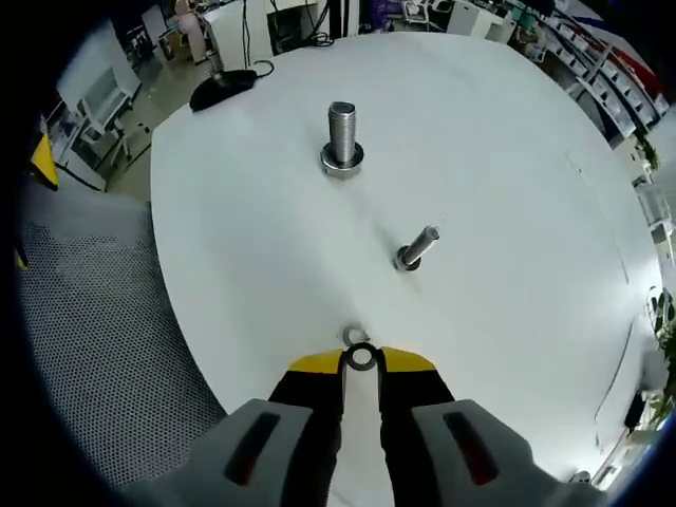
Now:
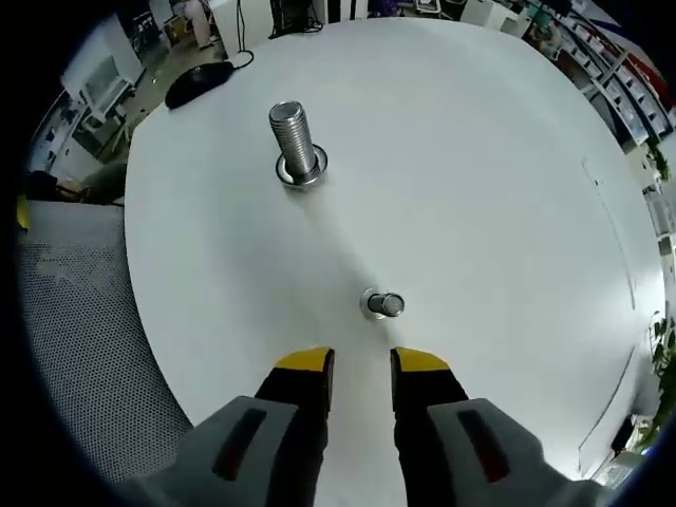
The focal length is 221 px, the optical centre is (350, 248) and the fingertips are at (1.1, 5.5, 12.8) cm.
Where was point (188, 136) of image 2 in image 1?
[220, 135]
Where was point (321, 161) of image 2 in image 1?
[358, 153]
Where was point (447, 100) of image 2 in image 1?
[446, 103]
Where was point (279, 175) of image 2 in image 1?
[323, 163]
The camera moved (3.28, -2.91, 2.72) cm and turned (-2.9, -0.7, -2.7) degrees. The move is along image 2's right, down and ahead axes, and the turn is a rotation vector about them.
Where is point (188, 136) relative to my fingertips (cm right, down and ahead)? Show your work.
In image 1: (220, 135)
Lens distortion: too large to triangulate
Estimated depth ~ 17.3 cm
Right of the camera ~ -18.1 cm
Down from the camera ~ -12.5 cm
Offset = (right, down, depth) - fingertips = (-18.1, -12.5, 17.3) - (1.1, 5.5, 12.8) = (-19.2, -18.0, 4.5) cm
Is that point where the fingertips would close? no
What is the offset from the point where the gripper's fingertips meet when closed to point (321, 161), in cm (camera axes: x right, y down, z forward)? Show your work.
In image 1: (358, 153)
Lens distortion: small
Without the rotation = (358, 153) rotated by (2.9, 0.7, 2.7) degrees = (366, 140)
Disparity in x = 366 - 321 = 45 px
Pixels from centre = 366 - 350 = 16 px
Depth = (focal length * move right - pixels from centre * move ahead) / disparity = (221 * 3.28 - 16 * 2.72) / 45 = (724.88 - 43.52) / 45 = 681.36 / 45 = 15.1 cm
Right of the camera ~ -2.1 cm
Down from the camera ~ -6.4 cm
Offset = (right, down, depth) - fingertips = (-2.1, -6.4, 15.1) - (1.1, 5.5, 12.8) = (-3.2, -11.9, 2.3) cm
Is that point where the fingertips would close? no
